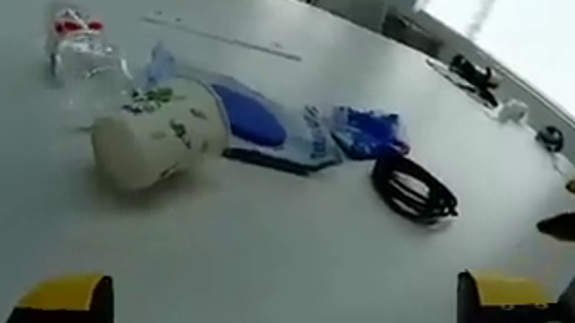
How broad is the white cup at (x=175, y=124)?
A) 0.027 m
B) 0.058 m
B) 0.058 m
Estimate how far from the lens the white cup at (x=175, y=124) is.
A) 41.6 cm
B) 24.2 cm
B) 24.2 cm
